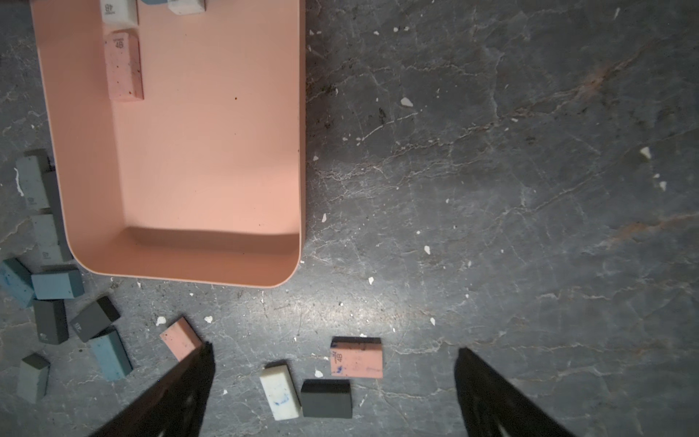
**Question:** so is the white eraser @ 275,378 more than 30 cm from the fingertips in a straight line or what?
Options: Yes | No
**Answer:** No

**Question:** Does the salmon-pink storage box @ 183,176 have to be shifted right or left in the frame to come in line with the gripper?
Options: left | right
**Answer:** right

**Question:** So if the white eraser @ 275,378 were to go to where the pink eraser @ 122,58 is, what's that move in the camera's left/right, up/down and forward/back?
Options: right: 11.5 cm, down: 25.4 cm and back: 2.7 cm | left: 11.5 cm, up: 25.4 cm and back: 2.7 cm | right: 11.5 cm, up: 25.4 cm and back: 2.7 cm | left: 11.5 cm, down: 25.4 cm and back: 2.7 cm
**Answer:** left: 11.5 cm, up: 25.4 cm and back: 2.7 cm

